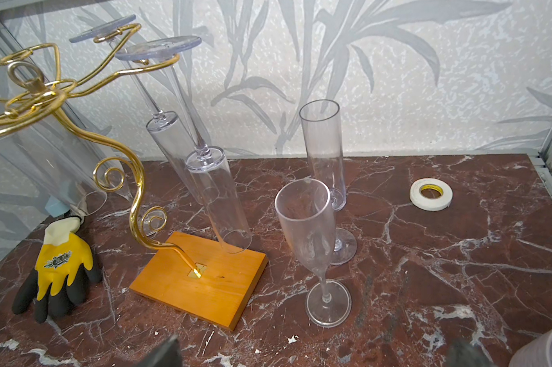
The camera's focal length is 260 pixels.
the tape roll at column 431, row 204 lateral side vs the fingertips = right
remaining fingertip advance to the tape roll at column 431, row 204 (mm) = 365
